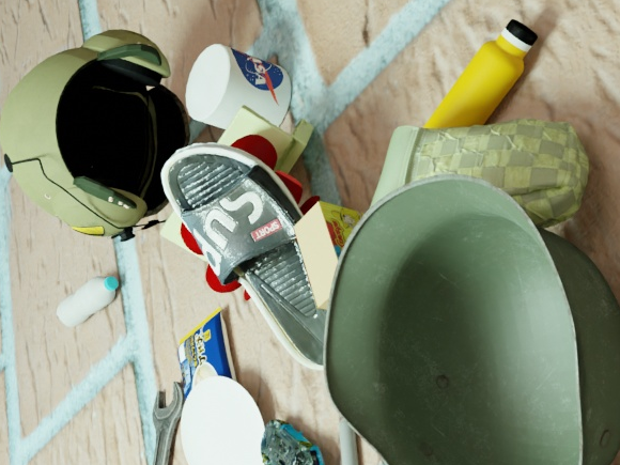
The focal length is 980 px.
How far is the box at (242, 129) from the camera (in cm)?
110.6
